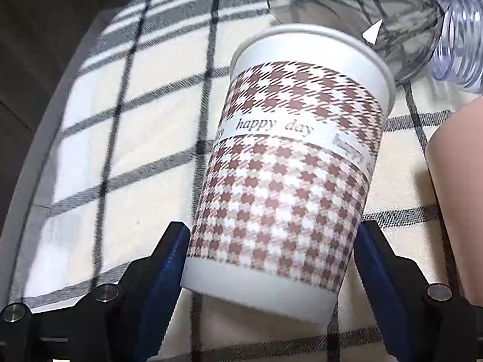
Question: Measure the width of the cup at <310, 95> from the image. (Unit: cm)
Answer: Somewhere near 5.2 cm.

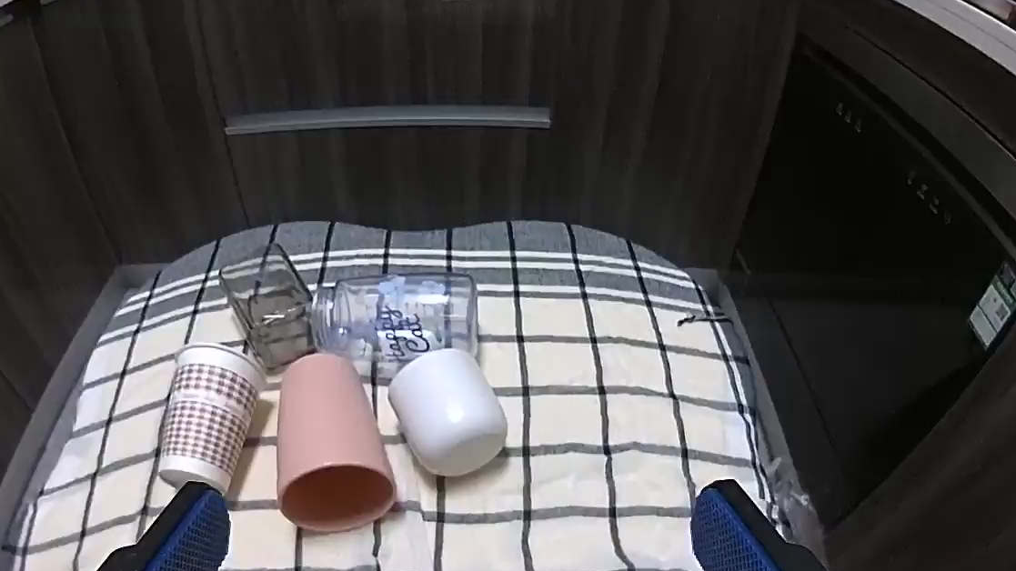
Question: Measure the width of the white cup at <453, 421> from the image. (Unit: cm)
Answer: Somewhere near 6.3 cm.

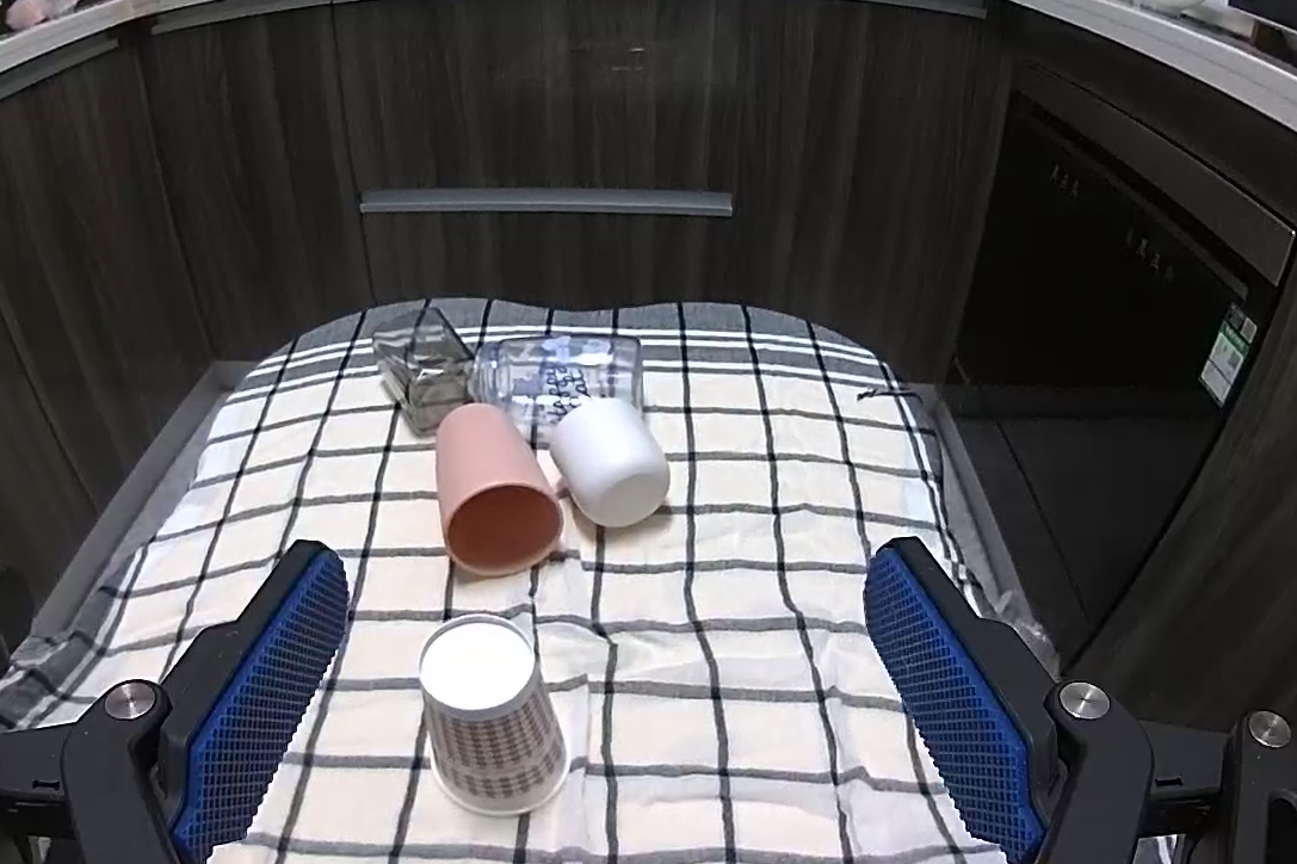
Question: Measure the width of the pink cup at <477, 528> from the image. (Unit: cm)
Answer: Somewhere near 6.5 cm.

